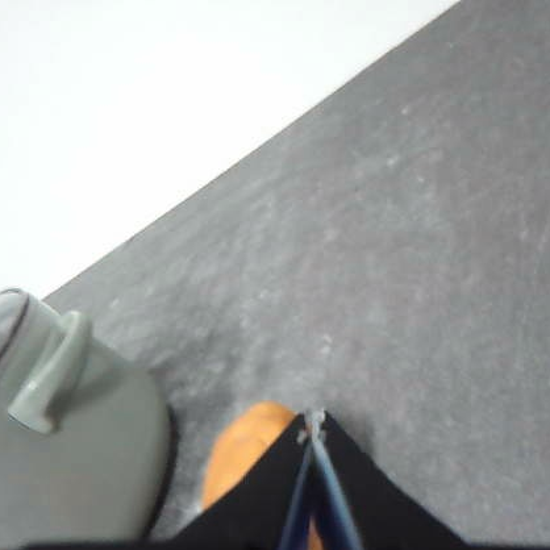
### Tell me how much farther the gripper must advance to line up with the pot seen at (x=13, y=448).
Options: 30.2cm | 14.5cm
14.5cm

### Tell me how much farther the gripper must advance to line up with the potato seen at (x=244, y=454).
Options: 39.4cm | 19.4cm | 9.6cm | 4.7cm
9.6cm

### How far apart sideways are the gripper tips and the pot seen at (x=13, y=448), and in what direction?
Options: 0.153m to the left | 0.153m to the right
0.153m to the left

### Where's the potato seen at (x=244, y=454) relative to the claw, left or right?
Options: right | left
left

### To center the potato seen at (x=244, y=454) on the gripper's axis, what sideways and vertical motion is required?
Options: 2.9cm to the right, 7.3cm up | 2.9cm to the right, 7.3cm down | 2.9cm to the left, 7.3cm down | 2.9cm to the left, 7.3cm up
2.9cm to the left, 7.3cm down

